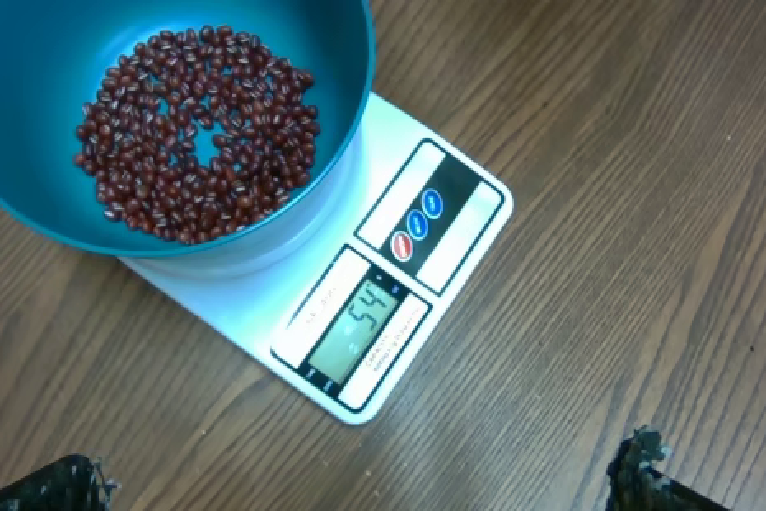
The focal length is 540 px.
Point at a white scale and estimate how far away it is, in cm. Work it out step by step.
Position in the image: (328, 290)
Edge pixels: (241, 347), (409, 116)
Span in pixels = √((409 − 241)² + (347 − 116)²) = 286 px
True span ≈ 15.1 cm
Depth = focal length × true span ÷ span in pixels = 540 × 15.1 ÷ 286 = 28.5 cm
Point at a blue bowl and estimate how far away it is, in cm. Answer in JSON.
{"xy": [27, 50], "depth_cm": 23.6}
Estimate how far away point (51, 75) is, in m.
0.248
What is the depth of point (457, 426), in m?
0.280
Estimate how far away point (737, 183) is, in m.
0.310
